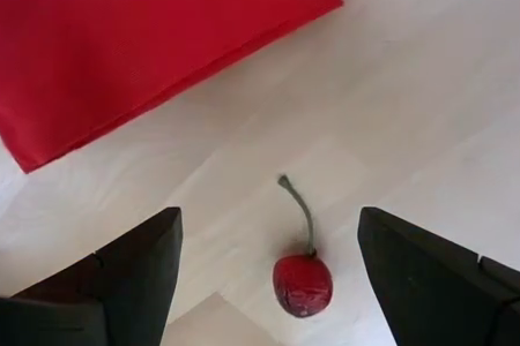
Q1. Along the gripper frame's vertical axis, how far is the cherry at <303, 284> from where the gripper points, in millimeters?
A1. down 35 mm

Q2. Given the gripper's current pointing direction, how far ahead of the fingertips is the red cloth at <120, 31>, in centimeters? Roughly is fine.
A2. about 1 cm

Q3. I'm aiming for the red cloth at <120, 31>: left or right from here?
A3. left

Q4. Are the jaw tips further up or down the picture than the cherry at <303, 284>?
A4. up

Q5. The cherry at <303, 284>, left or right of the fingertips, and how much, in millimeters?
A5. right 18 mm

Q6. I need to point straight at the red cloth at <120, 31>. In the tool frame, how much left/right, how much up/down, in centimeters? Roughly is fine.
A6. left 4 cm and up 5 cm

